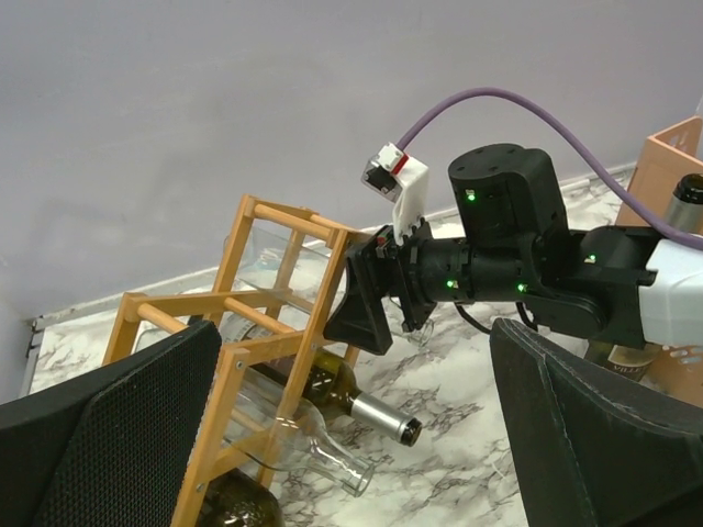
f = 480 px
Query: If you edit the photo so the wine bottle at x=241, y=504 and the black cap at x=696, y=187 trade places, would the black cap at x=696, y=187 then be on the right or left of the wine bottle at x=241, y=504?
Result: Left
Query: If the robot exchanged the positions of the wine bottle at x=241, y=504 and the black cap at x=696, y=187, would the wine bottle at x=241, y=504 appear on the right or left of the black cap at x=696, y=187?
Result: Right
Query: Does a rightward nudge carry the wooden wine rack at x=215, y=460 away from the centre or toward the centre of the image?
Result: Toward the centre
